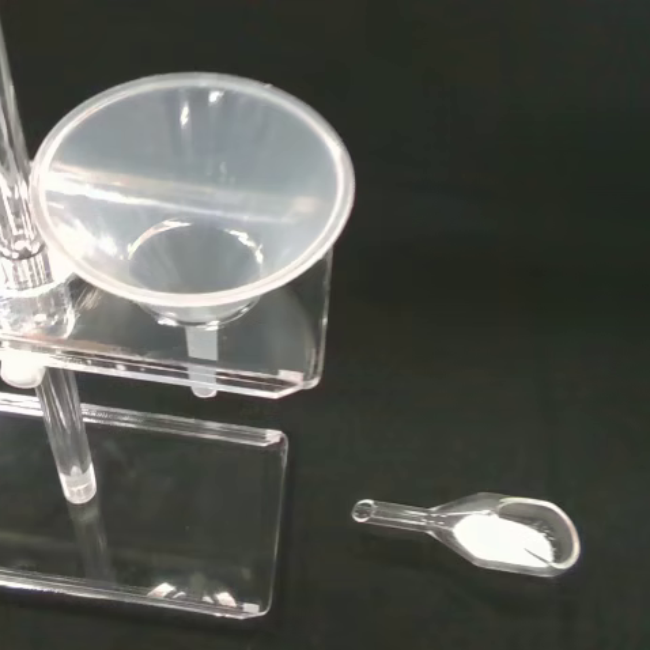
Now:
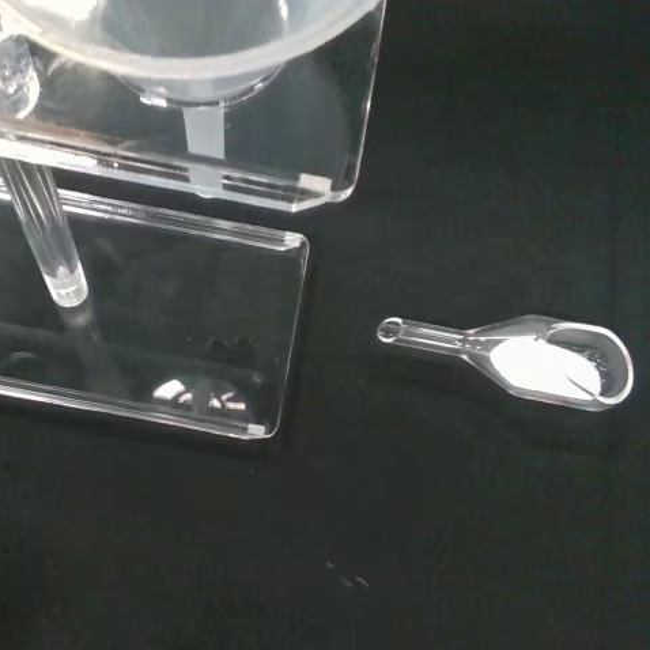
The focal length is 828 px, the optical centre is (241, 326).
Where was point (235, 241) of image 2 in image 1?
[223, 439]
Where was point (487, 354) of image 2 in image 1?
[450, 529]
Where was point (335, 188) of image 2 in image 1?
[306, 379]
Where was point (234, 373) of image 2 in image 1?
[227, 557]
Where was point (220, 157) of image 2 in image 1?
[215, 359]
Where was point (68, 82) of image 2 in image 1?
[100, 313]
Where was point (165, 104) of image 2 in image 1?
[174, 324]
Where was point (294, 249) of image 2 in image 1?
[274, 444]
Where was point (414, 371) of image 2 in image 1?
[387, 549]
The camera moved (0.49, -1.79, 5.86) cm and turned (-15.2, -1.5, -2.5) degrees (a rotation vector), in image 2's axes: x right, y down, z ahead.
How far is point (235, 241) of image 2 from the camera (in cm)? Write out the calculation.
Match in image 1: (223, 439)
Lens distortion: small
With the camera's turn undone = (223, 439) rotated by (15.2, 1.5, 2.5) degrees = (245, 218)
Disparity in y = 218 - 241 = -23 px
Pixels from centre = 218 - 326 = -108 px
Depth = (focal length · move down - pixels from centre · move ahead) / disparity = (828 · (-1.79) - (-108) · 5.86) / (-23) = (-1482.12 - (-632.88)) / (-23) = -849.24 / (-23) = 36.9 cm
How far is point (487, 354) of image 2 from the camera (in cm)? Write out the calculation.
Match in image 1: (450, 529)
Lens distortion: small
With the camera's turn undone = (450, 529) rotated by (15.2, 1.5, 2.5) degrees = (463, 315)
Disparity in y = 315 - 354 = -39 px
Pixels from centre = 315 - 326 = -11 px
Depth = (focal length · move down - pixels from centre · move ahead) / disparity = (828 · (-1.79) - (-11) · 5.86) / (-39) = (-1482.12 - (-64.46)) / (-39) = -1417.66 / (-39) = 36.4 cm
